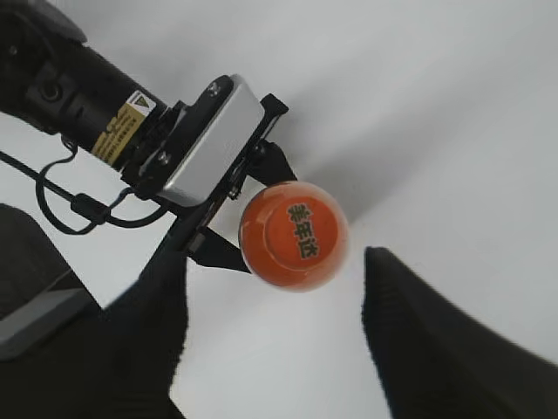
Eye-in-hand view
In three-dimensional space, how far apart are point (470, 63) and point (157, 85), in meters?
0.310m.
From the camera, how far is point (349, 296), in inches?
15.8in.
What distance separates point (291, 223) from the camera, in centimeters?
17.1cm.
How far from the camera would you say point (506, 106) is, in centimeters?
41.8cm.
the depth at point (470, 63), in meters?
0.423m.
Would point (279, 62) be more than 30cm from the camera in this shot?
Yep.
